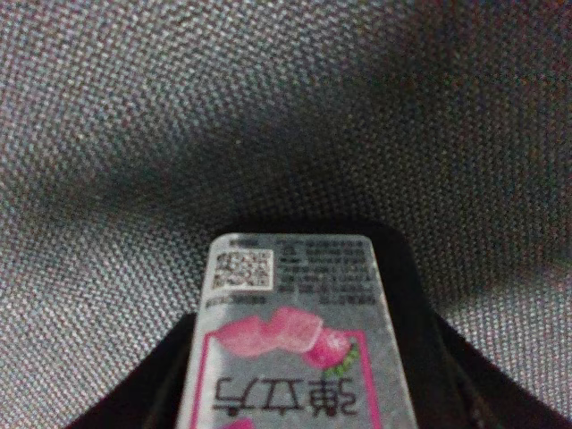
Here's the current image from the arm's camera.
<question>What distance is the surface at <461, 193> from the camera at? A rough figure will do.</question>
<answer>12 centimeters</answer>
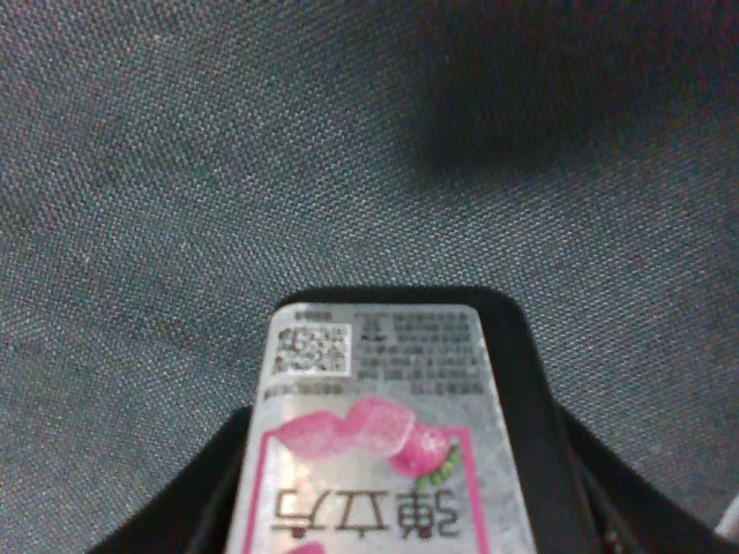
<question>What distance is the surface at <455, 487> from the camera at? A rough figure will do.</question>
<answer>8 centimeters</answer>
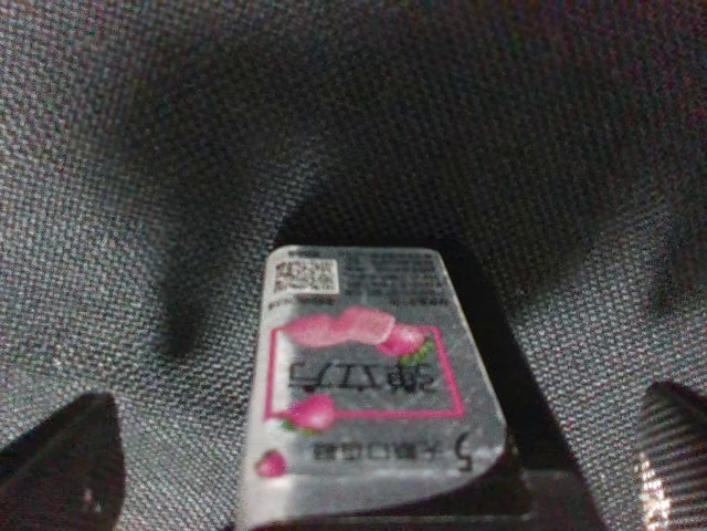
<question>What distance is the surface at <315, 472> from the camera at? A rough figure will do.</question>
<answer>8 centimeters</answer>
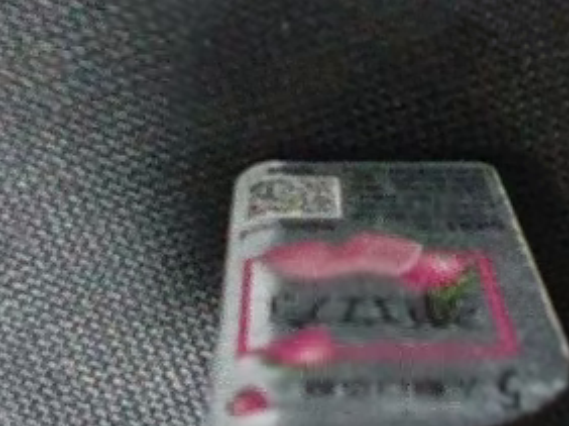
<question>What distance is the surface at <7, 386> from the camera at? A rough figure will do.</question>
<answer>17 centimeters</answer>
